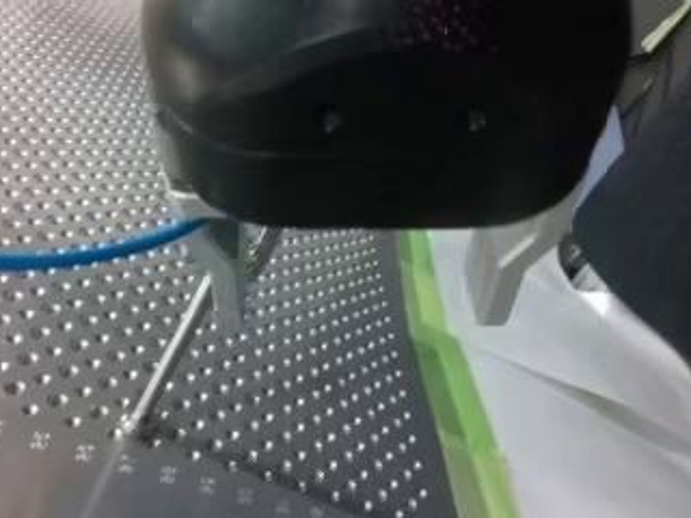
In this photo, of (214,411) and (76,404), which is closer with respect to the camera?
(76,404)

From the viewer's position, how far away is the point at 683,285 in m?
0.796

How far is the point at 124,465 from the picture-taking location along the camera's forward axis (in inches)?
11.71

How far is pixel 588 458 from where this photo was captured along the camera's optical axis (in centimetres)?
51.1

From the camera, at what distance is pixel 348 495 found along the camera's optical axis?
353 mm

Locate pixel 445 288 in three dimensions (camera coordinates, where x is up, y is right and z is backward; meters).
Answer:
(-0.027, 0.093, -0.614)

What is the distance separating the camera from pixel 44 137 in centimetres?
47.7

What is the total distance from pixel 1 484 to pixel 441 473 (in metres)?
0.251

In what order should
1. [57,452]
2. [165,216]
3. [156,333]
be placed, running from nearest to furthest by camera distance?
[57,452], [156,333], [165,216]

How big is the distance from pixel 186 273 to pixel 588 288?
62.0cm

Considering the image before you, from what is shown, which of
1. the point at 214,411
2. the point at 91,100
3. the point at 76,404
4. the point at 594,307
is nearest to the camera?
the point at 76,404

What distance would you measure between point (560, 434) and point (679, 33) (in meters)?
1.024

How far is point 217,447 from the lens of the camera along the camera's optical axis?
13.24 inches

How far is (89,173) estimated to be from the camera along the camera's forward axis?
0.470m

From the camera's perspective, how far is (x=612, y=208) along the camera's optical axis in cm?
89.7

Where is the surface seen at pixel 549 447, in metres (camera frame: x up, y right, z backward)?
(-0.140, 0.151, -0.493)

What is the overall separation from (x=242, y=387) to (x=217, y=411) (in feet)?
0.090

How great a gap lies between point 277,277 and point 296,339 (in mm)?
66

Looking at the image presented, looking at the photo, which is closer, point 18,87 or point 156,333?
point 156,333

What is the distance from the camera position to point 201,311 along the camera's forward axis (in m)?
0.284

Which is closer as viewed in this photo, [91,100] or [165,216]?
[165,216]

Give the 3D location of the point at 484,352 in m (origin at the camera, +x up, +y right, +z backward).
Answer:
(-0.079, 0.117, -0.555)

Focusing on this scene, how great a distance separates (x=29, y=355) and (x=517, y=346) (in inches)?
16.50
